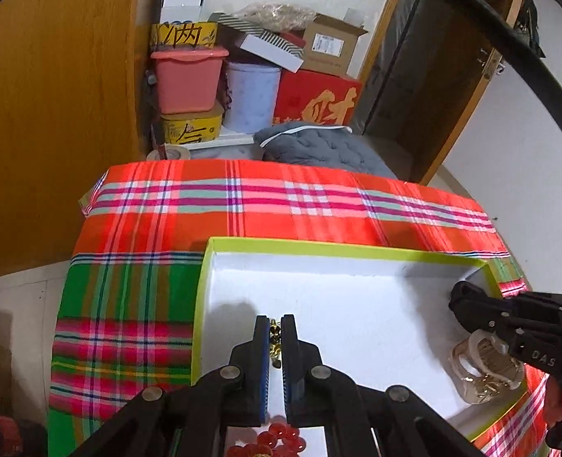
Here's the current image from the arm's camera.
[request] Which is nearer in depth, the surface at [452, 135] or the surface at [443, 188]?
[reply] The surface at [452, 135] is closer to the camera.
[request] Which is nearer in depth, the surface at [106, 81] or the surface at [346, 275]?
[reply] The surface at [346, 275] is closer to the camera.
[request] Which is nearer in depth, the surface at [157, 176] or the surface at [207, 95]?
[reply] The surface at [157, 176] is closer to the camera.
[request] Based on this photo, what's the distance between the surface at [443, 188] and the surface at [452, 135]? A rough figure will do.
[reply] About 33 inches apart.
